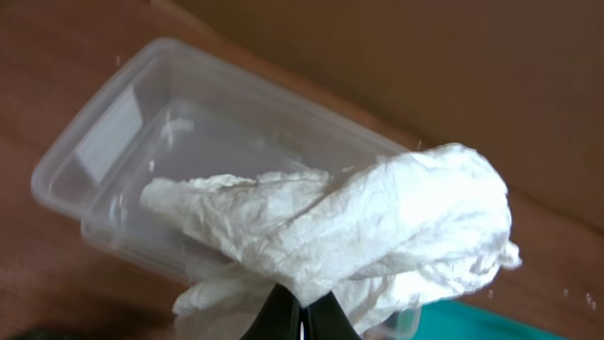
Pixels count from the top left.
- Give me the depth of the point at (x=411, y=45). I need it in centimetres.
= 38.7
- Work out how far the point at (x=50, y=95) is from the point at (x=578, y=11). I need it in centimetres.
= 55.8
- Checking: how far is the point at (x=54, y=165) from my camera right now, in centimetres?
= 23.6
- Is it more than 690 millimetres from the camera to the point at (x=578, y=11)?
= no
